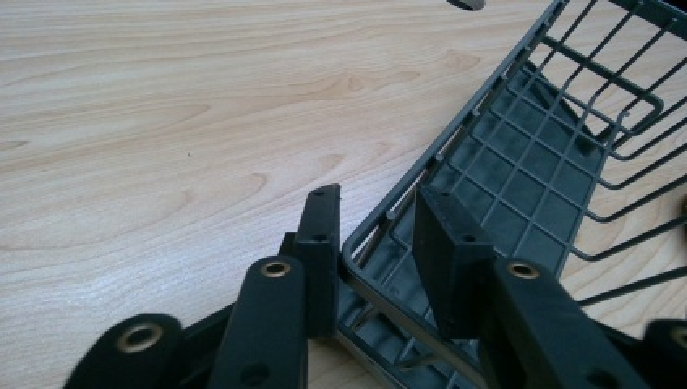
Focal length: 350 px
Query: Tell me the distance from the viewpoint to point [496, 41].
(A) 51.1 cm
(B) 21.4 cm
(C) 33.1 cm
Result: C
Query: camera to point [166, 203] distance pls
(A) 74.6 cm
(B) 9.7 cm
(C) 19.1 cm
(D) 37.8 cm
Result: C
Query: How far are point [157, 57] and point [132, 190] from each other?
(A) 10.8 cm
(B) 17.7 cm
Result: A
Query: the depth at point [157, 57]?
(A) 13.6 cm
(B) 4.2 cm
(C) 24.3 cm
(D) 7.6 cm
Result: C
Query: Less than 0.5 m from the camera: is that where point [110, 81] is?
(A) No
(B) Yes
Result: B
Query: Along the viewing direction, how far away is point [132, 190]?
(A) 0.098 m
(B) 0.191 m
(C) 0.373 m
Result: B
